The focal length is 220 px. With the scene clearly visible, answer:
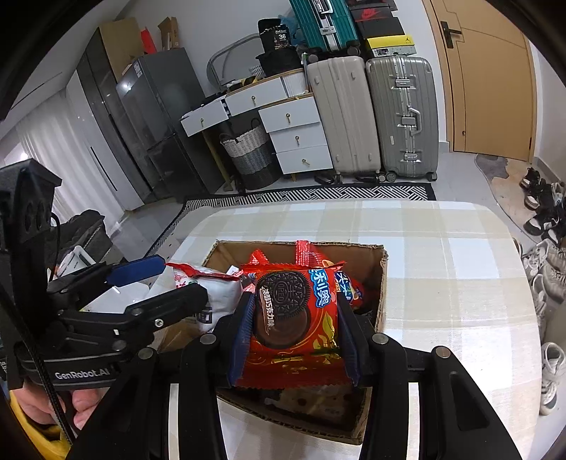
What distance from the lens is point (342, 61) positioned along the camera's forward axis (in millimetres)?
854

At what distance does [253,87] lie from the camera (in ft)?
3.653

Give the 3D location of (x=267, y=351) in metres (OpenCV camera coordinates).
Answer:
(-0.013, 0.052, 0.097)

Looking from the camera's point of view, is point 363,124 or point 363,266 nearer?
point 363,266

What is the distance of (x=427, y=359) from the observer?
0.066m

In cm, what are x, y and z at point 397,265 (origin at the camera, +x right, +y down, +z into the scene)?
(15.7, 3.0, 30.1)

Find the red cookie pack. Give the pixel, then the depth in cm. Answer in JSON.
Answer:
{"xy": [293, 318], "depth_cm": 10.0}

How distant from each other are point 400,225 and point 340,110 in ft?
3.530

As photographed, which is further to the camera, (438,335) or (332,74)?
(332,74)

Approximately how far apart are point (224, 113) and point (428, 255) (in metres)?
1.563

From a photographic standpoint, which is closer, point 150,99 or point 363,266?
point 363,266

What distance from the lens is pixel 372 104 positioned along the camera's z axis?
1.025m

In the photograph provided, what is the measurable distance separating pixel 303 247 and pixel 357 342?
154 millimetres

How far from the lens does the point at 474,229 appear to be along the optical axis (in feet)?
0.952

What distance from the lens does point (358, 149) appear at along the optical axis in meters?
1.259

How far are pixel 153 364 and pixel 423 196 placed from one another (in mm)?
1417

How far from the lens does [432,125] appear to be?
3.082ft

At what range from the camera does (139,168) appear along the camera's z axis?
2.086 meters
